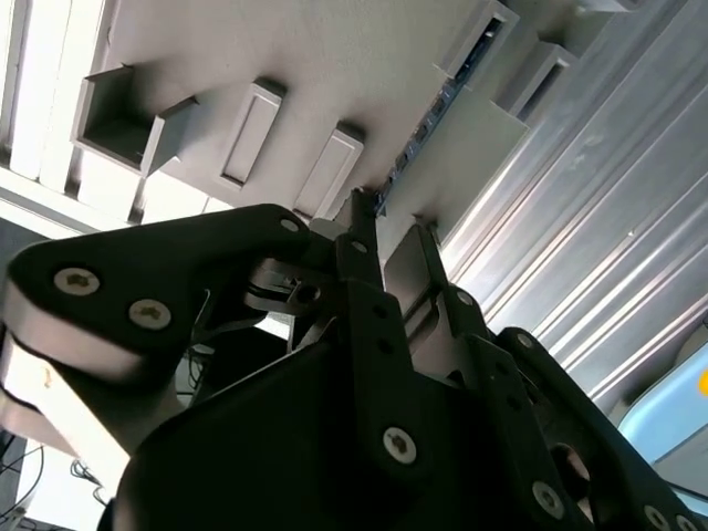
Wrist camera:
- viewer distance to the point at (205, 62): 221 mm
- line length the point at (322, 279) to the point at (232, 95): 159 mm
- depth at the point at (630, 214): 265 mm
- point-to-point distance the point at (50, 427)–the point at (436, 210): 218 mm
